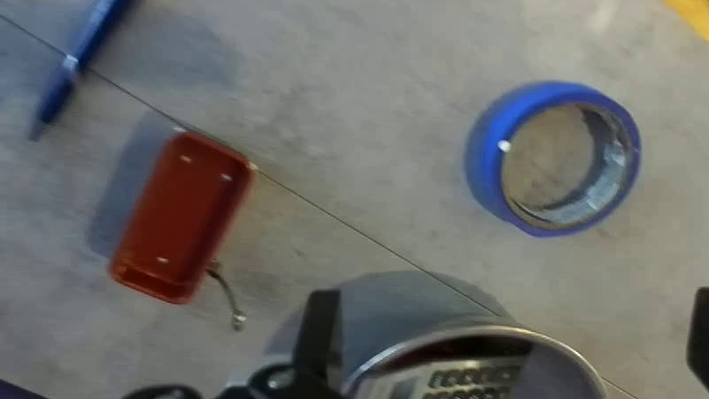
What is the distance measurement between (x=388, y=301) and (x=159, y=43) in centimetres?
21.6

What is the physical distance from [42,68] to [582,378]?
14.63 inches

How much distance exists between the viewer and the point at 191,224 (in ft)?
1.264

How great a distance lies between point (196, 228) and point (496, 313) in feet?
0.706

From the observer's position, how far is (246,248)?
422 mm

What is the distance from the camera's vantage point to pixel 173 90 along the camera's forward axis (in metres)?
0.383

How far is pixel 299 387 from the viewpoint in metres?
0.112

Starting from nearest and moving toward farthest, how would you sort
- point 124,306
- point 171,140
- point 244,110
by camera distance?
point 171,140
point 244,110
point 124,306

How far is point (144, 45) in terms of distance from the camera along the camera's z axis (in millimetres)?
373

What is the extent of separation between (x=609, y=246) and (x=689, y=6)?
96.6cm

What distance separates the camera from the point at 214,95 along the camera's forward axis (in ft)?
1.266

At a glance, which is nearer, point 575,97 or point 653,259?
point 575,97

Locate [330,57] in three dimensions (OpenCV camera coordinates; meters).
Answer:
(-0.013, -0.082, 0.382)

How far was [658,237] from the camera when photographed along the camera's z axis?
17.39 inches

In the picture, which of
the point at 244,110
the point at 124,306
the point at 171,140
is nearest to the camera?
the point at 171,140

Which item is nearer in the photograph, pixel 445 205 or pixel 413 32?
pixel 413 32

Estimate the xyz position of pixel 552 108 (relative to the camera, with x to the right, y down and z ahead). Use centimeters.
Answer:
(12.3, -5.6, 39.9)

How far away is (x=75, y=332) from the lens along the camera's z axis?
0.436 meters

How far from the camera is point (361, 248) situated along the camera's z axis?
0.428 metres

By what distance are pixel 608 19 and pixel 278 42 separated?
0.194 metres

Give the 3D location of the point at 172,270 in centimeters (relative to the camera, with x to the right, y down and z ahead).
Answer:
(-10.8, 4.3, 39.3)

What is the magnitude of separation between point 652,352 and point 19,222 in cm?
44.9

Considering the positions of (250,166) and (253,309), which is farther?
(253,309)
